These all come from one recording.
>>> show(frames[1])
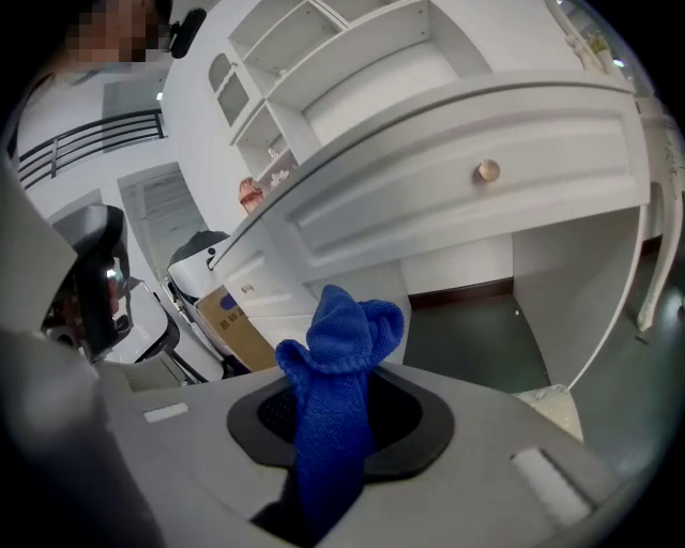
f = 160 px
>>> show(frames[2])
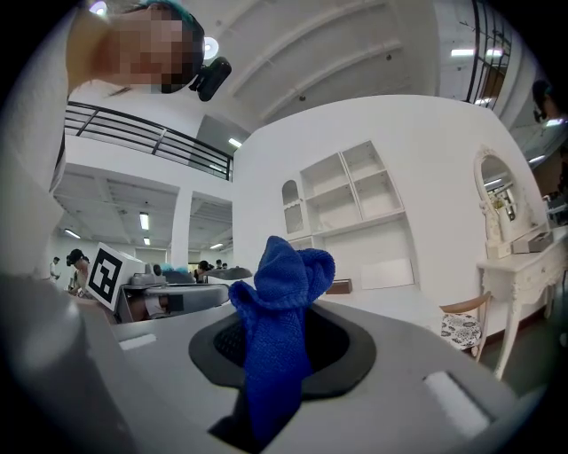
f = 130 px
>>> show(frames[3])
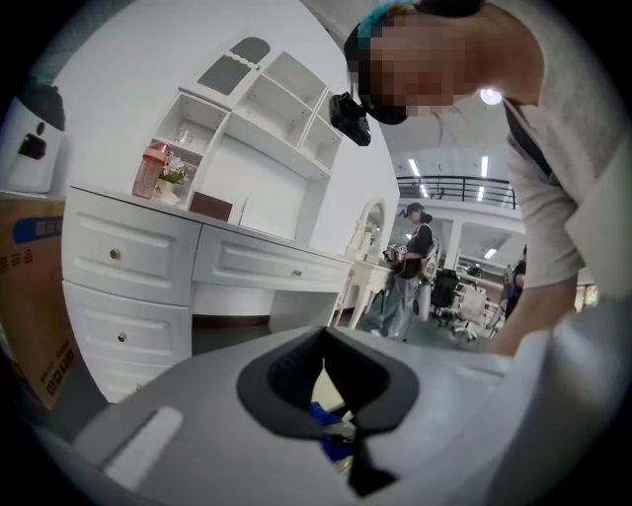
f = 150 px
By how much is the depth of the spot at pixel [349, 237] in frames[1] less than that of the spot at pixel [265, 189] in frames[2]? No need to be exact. 1652 mm.
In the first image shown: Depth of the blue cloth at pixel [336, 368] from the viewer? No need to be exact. About 72 mm.
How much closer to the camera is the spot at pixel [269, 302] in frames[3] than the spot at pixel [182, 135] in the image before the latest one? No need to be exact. 883 mm.
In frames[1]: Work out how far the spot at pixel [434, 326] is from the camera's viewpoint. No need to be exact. About 757 mm.
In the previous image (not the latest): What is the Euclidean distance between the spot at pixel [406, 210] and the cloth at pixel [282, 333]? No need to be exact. About 1009 mm.
